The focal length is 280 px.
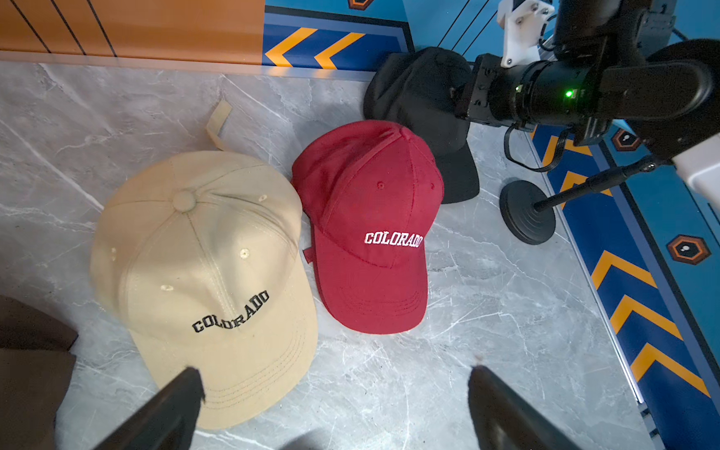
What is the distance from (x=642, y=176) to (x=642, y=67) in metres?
0.439

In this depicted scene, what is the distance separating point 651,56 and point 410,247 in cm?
25.0

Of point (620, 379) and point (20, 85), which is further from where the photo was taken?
point (620, 379)

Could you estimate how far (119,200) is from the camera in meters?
0.203

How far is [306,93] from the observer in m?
0.445

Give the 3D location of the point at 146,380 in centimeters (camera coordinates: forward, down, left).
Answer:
(26.7, 15.0, 22.0)

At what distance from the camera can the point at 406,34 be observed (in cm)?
48.7

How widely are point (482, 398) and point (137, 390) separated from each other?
331mm

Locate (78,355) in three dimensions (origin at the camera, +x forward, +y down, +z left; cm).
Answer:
(25.2, 12.1, 27.9)

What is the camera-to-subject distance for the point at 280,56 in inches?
17.68

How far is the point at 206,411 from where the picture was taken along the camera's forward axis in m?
0.262

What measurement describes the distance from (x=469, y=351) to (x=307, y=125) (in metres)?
0.399

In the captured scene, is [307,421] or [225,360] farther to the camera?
[307,421]

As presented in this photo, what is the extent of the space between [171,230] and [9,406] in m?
0.161

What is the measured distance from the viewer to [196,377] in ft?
0.280

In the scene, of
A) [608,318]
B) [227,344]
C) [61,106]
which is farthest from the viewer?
[608,318]

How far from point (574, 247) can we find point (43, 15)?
90.1 centimetres

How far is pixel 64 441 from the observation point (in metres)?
0.233

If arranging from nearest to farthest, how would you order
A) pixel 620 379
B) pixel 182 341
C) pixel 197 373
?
pixel 197 373
pixel 182 341
pixel 620 379

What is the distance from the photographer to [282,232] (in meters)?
0.279

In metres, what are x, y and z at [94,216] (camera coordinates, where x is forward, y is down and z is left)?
(0.287, -0.009, 0.300)

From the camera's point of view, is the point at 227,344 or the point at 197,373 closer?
the point at 197,373

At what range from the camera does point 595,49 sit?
248 mm
